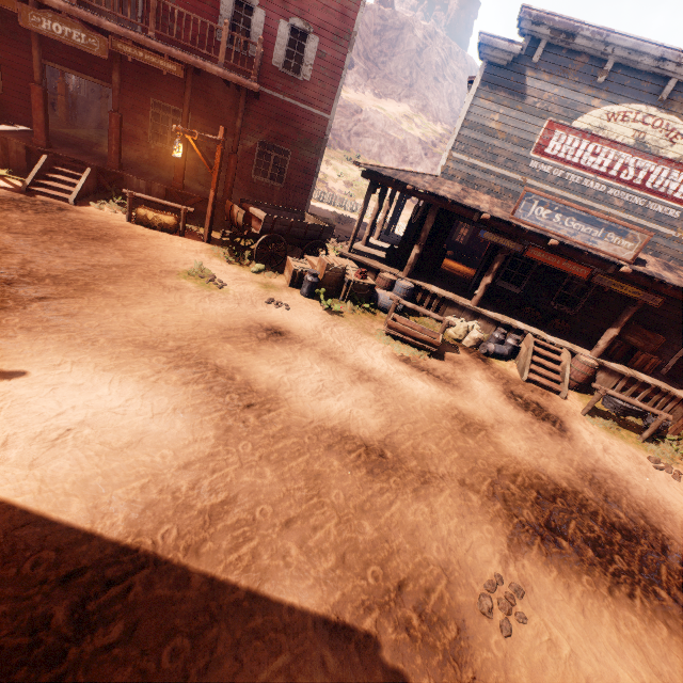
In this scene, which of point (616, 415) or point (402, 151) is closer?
point (616, 415)

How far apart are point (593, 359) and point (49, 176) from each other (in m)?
17.6

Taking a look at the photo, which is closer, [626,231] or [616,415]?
[626,231]

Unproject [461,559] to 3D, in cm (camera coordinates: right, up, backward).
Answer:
(149, -271, -424)

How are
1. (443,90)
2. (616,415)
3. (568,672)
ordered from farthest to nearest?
(443,90), (616,415), (568,672)

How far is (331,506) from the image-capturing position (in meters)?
4.29

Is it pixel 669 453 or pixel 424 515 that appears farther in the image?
pixel 669 453

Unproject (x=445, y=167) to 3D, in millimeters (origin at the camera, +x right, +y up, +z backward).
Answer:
(3587, 6015, -11773)

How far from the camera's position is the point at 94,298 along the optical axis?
254 inches

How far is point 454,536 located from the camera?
14.8 ft

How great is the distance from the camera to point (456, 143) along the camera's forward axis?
11.4 m

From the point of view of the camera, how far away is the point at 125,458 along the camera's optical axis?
3945 millimetres

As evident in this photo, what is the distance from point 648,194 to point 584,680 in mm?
12554

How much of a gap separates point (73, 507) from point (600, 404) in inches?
491

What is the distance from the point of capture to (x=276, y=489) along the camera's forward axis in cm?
425

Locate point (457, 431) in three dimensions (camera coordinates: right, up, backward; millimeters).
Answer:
(2240, -1744, -6605)

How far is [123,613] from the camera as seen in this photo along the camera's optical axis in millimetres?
2801

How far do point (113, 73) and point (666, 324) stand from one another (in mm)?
19279

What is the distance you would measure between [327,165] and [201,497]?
123 feet

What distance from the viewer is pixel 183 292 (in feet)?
25.5

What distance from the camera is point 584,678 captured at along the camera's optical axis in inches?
139

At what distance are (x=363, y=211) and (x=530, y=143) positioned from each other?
5653mm

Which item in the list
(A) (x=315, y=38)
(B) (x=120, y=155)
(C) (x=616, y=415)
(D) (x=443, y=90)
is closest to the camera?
(C) (x=616, y=415)
